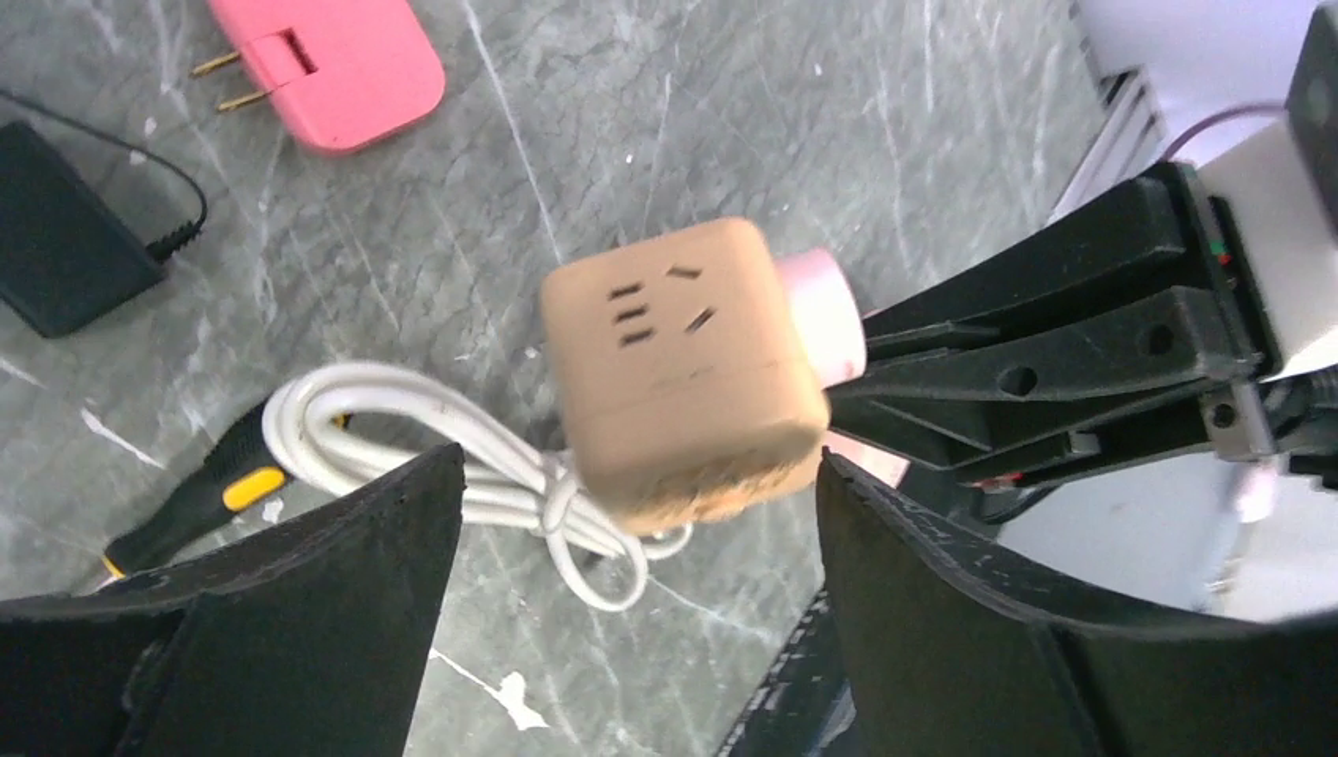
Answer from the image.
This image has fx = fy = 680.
Operator: Should the camera pan left to bring the black adapter to the centre of the shot? Format: JSON
Robot: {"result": "yes"}
Operator: A hand reaching in from which edge of the photo is less likely to knock the black adapter, right or left? Format: JSON
Robot: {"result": "right"}
